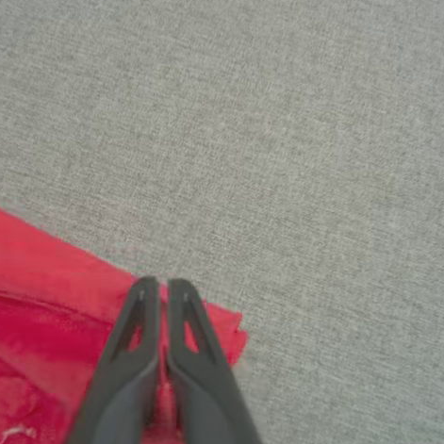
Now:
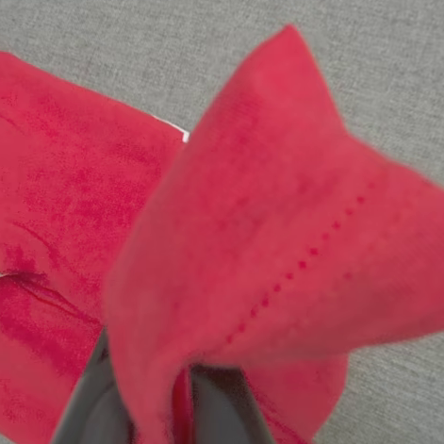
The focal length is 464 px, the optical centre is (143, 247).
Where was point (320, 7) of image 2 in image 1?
[75, 116]
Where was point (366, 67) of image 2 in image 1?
[113, 174]
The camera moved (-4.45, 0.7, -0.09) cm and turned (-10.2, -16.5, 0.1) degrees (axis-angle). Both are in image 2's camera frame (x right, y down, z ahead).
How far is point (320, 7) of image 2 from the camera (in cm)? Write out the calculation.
Match in image 1: (75, 116)
Lens distortion: too large to triangulate
Depth by eye ≈ 18.2 cm
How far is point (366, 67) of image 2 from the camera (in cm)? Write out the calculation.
Match in image 1: (113, 174)
Lens distortion: small
Without the rotation = (113, 174) rotated by (10.2, 16.5, -0.1) degrees = (250, 82)
Shift in x = 250 - 366 = -116 px
Pixels from centre = 250 - 143 = 107 px
Depth = (focal length * move right - pixels from centre * move ahead) / shift = (464 * (-4.45) - 107 * (-0.09)) / (-116) = (-2064.8 - (-9.63)) / (-116) = -2055.17 / (-116) = 17.7 cm
